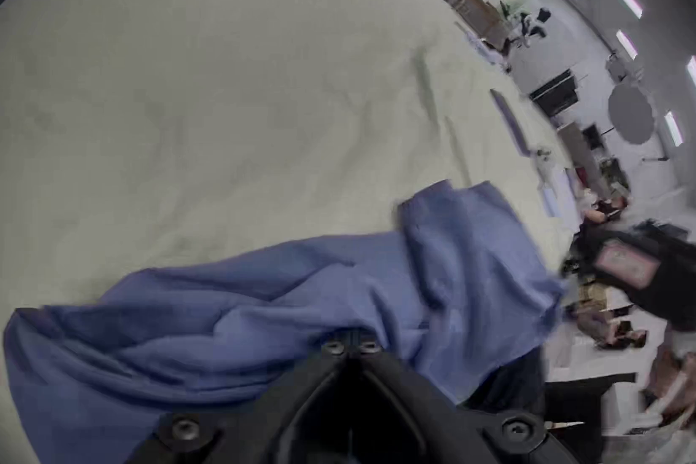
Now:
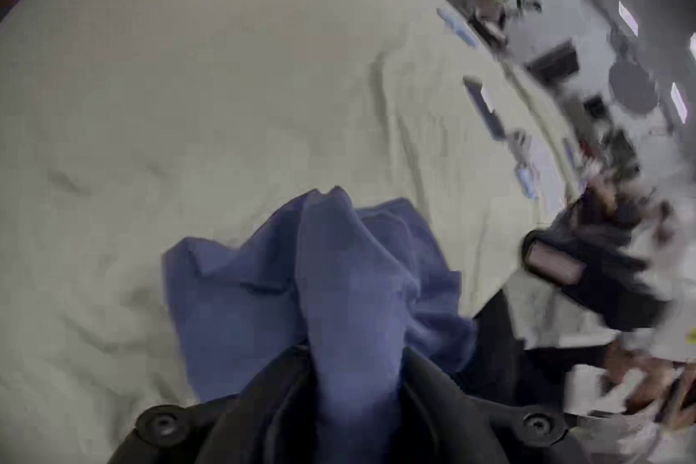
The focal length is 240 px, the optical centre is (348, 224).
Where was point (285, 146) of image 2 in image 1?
[329, 111]
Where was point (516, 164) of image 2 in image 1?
[539, 182]
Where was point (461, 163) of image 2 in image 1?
[500, 171]
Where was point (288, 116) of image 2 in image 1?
[333, 82]
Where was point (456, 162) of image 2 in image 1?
[495, 170]
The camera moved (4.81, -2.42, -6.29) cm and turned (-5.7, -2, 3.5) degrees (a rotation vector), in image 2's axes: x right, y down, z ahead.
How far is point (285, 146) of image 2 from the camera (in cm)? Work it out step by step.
Match in image 1: (329, 111)
Lens distortion: too large to triangulate
Depth by eye ≈ 22.6 cm
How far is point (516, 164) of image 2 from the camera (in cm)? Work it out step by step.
Match in image 1: (539, 182)
Lens distortion: too large to triangulate
Depth by eye ≈ 45.7 cm
